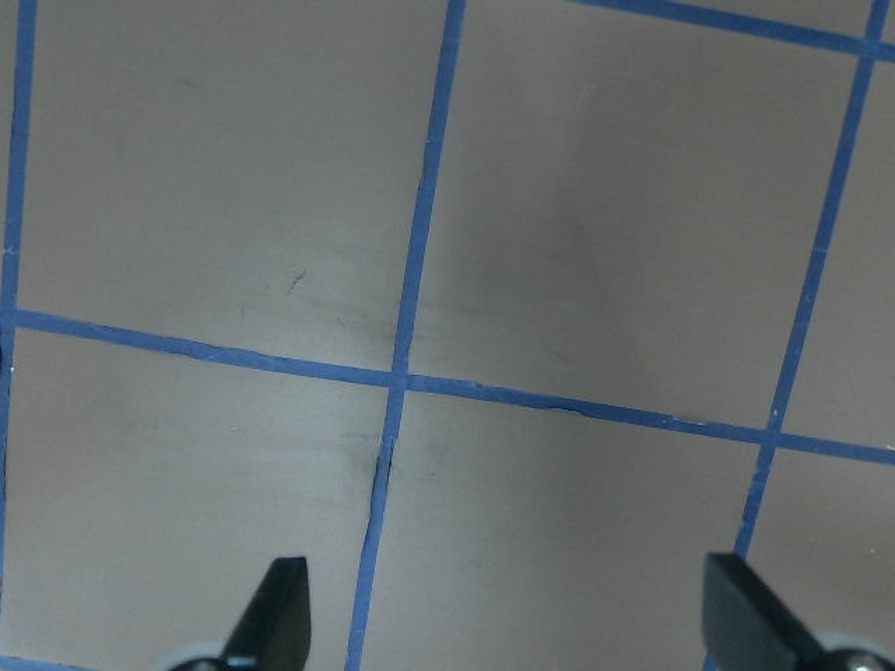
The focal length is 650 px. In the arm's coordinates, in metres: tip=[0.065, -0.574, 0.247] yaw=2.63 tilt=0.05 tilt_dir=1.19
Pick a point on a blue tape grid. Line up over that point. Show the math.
Blue tape grid: pixel (399, 380)
Where the gripper would land: (468, 367)
Error right in the image ≈ -0.043 m
Error up in the image ≈ -0.008 m
Image right, in the arm's axes = (cos(yaw), sin(yaw)) = (cos(2.63), sin(2.63)) = (-0.872, 0.490)
Image up, in the arm's axes = (-sin(yaw), cos(yaw)) = (-0.490, -0.872)
Move = error right * image right + error up * image up = -0.043 * (-0.872, 0.490) + (-0.008) * (-0.490, -0.872) = (0.041, -0.014) m
Target = tip + move = (0.065, -0.574) + (0.041, -0.014) = (0.106, -0.588) m
Length of the move = sqrt(0.041^2 + (-0.014)^2) = 0.043 m
Lined up to begin with (within 0.02 m)? 0.043 >= 0.02, so no
